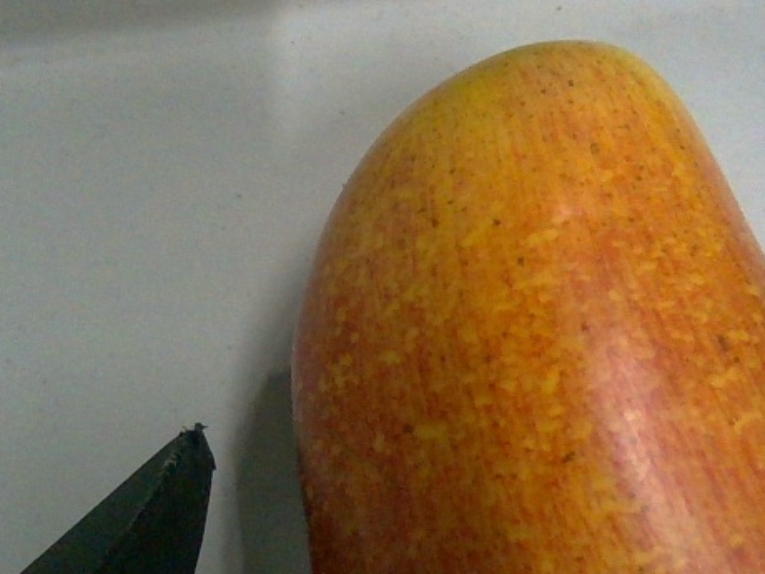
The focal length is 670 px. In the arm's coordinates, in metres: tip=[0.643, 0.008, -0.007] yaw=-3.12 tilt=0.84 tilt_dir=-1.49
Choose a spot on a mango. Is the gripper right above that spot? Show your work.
Mango: pixel (572, 395)
Spot straight below the gripper: (480, 457)
Offset right in the image ≈ 0.009 m
Offset up in the image ≈ 0.002 m
Image right, in the arm's axes = (cos(yaw), sin(yaw)) = (cos(-3.12), sin(-3.12)) = (-1.000, -0.022)
Image up, in the arm's axes = (-sin(yaw), cos(yaw)) = (0.022, -1.000)
Move = offset right × image right + offset up × image up = 0.009 × (-1.000, -0.022) + 0.002 × (0.022, -1.000) = (-0.009, -0.002) m
Goal = tip + move = (0.643, 0.008) + (-0.009, -0.002) = (0.634, 0.006) m
Length of the move = √((-0.009)² + (-0.002)²) = 0.009 m
Lined up (within 0.02 m)? 0.009 < 0.02, so yes
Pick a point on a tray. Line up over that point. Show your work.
Tray: pixel (75, 227)
Spot straight below the gripper: (480, 457)
Offset right in the image ≈ -0.071 m
Offset up in the image ≈ 0.044 m
Image right, in the arm's axes = (cos(yaw), sin(yaw)) = (cos(-3.12), sin(-3.12)) = (-1.000, -0.022)
Image up, in the arm's axes = (-sin(yaw), cos(yaw)) = (0.022, -1.000)
Move = offset right × image right + offset up × image up = -0.071 × (-1.000, -0.022) + 0.044 × (0.022, -1.000) = (0.072, -0.042) m
Goal = tip + move = (0.643, 0.008) + (0.072, -0.042) = (0.715, -0.034) m
Length of the move = √(0.072² + (-0.042)²) = 0.083 m
Lined up before the move (within 0.02 m)? 0.083 ≥ 0.02, so no
